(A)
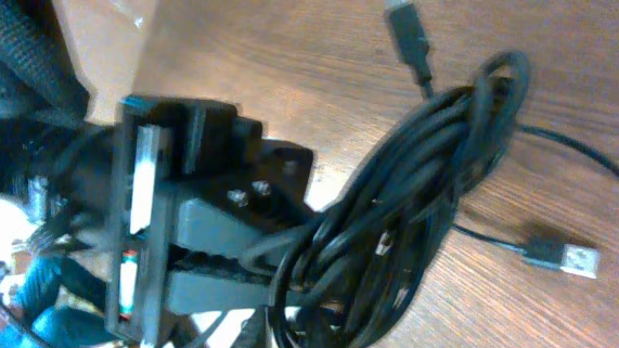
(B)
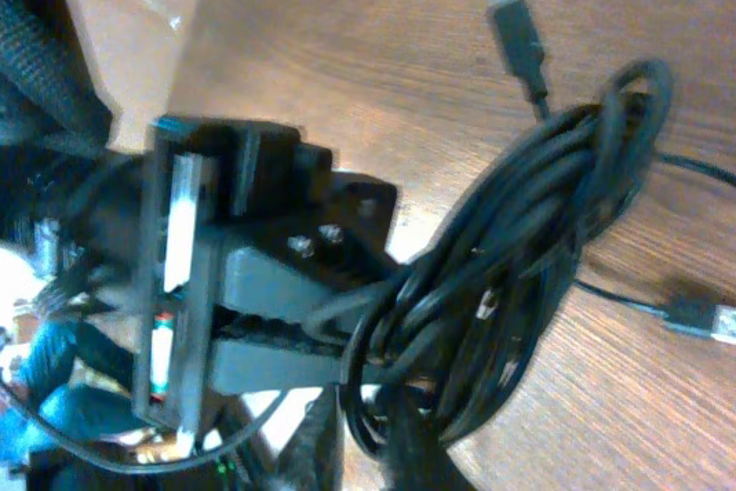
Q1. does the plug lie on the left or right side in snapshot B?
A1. Right

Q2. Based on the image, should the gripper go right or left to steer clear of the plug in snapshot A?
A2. Left

